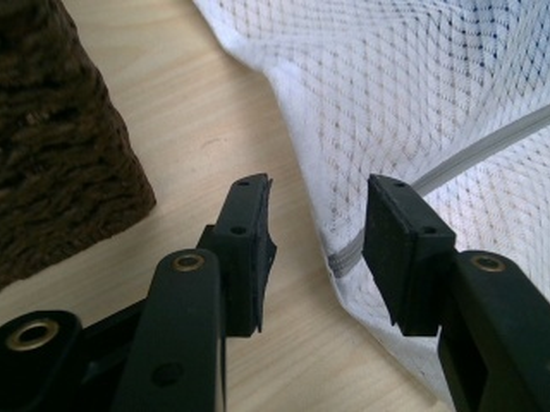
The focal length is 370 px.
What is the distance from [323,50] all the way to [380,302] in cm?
10.6

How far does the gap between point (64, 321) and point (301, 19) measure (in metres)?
0.17

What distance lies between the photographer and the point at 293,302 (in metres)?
0.15

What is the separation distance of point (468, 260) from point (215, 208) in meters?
0.11

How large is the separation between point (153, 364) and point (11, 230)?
0.09 metres

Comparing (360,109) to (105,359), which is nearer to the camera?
(105,359)

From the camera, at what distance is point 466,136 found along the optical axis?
17.6 centimetres

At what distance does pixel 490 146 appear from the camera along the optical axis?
0.18 m

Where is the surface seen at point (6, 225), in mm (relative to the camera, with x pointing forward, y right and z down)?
(109, -76, 6)

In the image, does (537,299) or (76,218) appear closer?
(537,299)

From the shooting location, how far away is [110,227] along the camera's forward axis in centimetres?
14.5

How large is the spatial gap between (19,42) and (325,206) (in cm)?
10.6

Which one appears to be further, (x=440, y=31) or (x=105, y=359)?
(x=440, y=31)

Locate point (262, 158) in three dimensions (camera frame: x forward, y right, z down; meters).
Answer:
(0.174, -0.006, -0.022)

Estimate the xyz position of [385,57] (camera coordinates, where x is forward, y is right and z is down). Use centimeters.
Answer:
(15.9, 4.8, -6.5)

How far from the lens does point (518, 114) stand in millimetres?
190

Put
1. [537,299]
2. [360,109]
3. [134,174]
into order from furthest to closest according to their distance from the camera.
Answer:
[360,109], [134,174], [537,299]

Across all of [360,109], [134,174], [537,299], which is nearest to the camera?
[537,299]

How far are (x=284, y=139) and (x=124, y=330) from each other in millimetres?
125

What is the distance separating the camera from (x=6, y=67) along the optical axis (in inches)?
2.62

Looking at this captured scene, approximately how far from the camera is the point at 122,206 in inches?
5.33

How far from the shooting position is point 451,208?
17.3 cm

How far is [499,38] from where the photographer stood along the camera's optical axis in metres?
0.17
